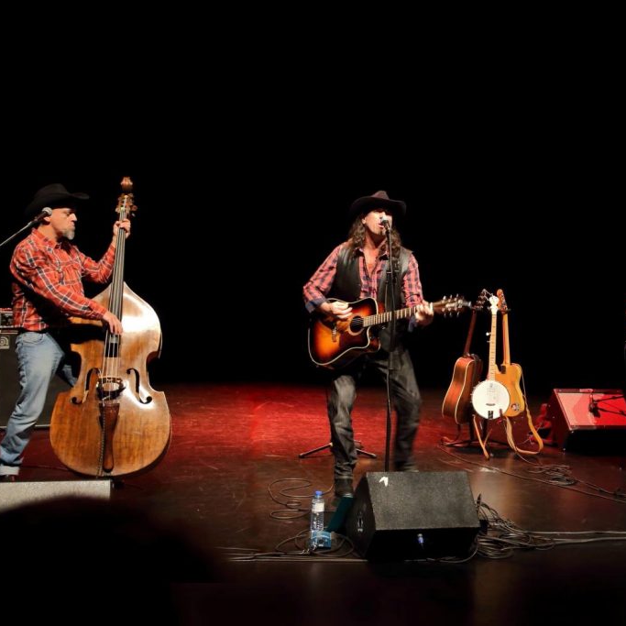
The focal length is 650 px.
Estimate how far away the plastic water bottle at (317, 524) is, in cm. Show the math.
Edge pixels: (318, 490), (318, 549)
Real size ≈ 33.2 cm
Apparent size = 549 - 490 = 59 px
Distance from the camera = focal length × real size / apparent size = 650 × 33.2 / 59 = 365.8 cm
